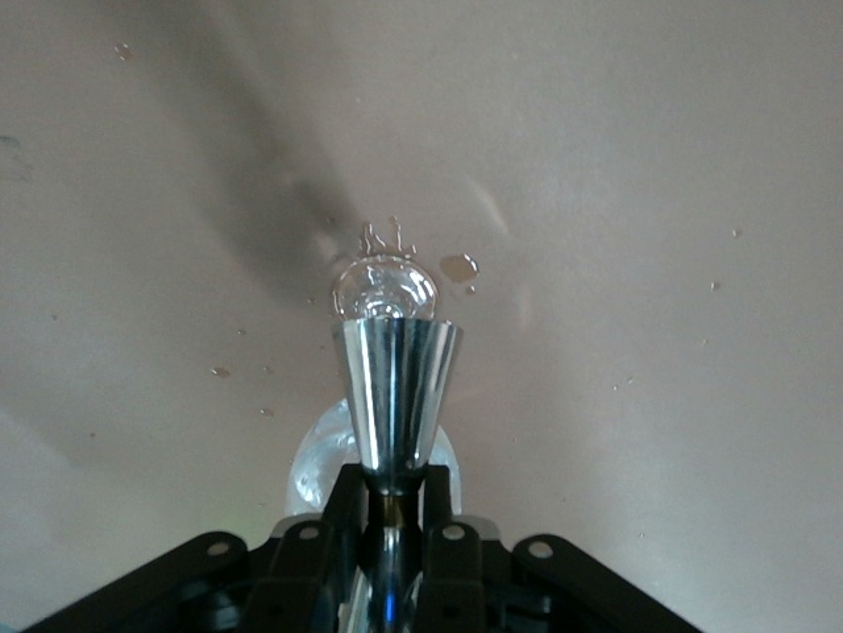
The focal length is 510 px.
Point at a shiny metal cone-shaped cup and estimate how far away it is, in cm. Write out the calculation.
Position in the image: (393, 359)
Opposite edges: (397, 318), (397, 495)
Apparent span = 495 - 318 = 177 px
Physical span ≈ 5.2 cm
Distance = focal length * physical span / apparent span = 510 * 5.2 / 177 = 15.0 cm
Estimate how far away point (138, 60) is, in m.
0.242
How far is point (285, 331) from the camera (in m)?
0.352
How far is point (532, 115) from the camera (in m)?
0.265
